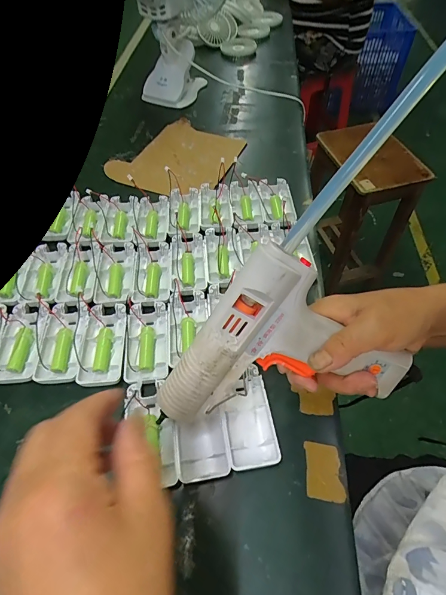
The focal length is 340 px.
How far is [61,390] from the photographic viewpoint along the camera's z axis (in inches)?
13.70

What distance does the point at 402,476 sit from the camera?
36.6cm

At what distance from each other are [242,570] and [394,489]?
0.623 feet

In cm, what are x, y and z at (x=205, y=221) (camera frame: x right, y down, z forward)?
(-2.4, -10.2, 45.9)

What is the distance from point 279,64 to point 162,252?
0.513 m

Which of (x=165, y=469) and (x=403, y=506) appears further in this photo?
(x=403, y=506)

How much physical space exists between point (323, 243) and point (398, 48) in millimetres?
856

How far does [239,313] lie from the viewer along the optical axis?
0.254 metres

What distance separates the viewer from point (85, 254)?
0.437 metres

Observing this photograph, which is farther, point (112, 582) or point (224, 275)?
point (224, 275)

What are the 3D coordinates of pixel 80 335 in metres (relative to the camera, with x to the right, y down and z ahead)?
(-0.156, 0.041, 0.370)

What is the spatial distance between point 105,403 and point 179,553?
16.9 centimetres

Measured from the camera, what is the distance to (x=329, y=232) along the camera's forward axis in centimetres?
125.4

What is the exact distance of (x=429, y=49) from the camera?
148.0 centimetres

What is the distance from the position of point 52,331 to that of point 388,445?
1080 millimetres

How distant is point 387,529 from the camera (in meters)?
0.328

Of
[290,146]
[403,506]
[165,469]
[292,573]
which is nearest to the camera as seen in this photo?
[292,573]

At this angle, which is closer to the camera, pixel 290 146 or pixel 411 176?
pixel 290 146

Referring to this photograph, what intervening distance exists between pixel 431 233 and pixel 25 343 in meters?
1.615

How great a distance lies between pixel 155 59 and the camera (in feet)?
2.004

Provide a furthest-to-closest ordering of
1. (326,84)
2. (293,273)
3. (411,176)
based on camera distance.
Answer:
1. (326,84)
2. (411,176)
3. (293,273)

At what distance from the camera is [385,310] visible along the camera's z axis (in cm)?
25.5

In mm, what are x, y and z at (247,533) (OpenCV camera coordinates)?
(20, 193, 277)
